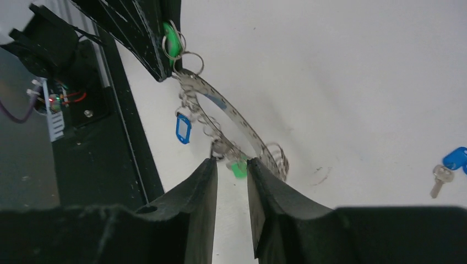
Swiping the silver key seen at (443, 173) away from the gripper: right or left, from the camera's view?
right
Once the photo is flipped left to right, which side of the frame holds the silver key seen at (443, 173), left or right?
left
